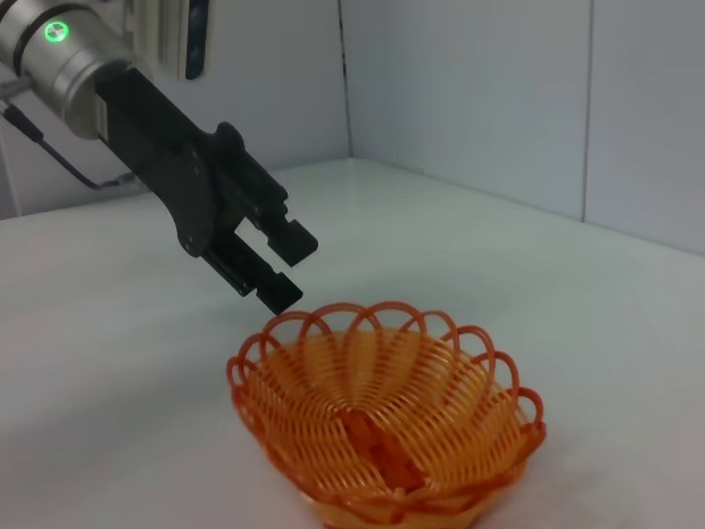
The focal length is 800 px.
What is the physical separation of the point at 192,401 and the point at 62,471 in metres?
0.078

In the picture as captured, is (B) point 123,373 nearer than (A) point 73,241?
Yes

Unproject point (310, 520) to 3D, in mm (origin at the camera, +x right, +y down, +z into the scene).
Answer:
(-17, 107, 335)

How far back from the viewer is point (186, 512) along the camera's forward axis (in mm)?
348

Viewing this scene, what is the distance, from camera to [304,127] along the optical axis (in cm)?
100.0

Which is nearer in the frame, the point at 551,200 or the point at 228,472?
the point at 228,472

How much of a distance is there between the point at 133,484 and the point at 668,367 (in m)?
0.284

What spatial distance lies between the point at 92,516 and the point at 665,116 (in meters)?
0.474

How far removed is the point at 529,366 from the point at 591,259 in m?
0.188

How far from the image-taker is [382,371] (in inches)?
16.70

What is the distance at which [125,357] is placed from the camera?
1.649 ft

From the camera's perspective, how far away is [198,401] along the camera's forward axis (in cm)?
44.1

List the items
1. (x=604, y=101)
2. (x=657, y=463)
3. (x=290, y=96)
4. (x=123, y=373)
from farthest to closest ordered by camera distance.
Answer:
(x=290, y=96) → (x=604, y=101) → (x=123, y=373) → (x=657, y=463)

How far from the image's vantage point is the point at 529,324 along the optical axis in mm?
503

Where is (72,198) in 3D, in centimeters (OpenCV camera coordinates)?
(-30.4, -7.2, 88.7)

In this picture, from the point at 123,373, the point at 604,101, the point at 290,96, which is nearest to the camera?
the point at 123,373

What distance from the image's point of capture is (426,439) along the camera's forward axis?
0.374m

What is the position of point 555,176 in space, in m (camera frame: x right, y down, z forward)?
(0.180, -0.078, 0.710)

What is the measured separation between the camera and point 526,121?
728mm

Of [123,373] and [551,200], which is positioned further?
[551,200]

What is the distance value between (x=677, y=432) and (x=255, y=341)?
0.209 metres

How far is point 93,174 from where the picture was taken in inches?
35.33

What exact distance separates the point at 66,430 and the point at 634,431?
0.286 m
